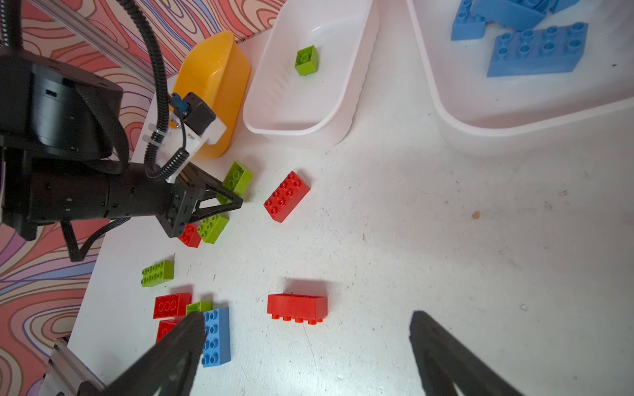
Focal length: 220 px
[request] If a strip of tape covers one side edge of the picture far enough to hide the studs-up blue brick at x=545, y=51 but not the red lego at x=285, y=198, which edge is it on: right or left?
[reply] right
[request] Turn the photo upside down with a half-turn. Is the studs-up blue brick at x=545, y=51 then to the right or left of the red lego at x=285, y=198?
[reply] left
